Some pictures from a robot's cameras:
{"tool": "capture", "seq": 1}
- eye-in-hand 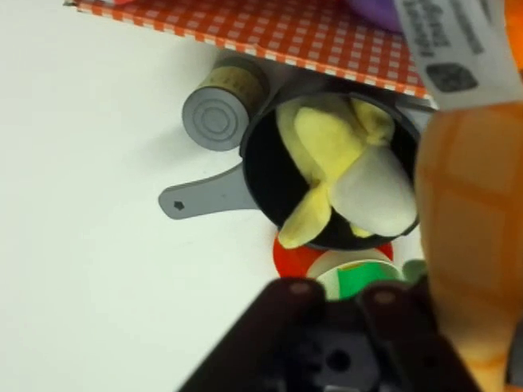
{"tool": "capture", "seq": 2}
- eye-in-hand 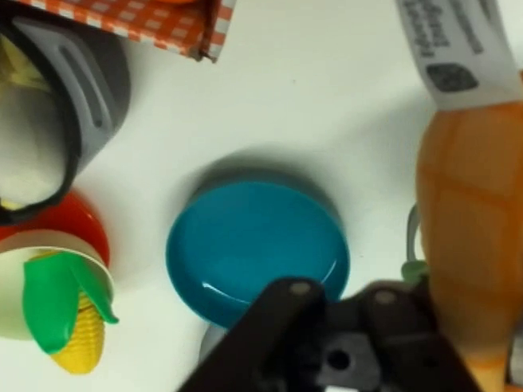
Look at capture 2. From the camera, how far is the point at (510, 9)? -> 307 mm
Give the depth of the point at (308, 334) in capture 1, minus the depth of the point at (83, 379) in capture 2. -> -347 mm
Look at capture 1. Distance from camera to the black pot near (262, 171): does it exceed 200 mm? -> Yes
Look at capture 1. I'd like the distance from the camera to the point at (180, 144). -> 455 mm
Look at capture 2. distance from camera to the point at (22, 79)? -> 295 mm
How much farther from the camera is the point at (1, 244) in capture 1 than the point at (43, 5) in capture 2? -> 305 mm
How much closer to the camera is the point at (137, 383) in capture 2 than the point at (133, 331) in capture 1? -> 112 mm
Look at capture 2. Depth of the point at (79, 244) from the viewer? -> 370 mm
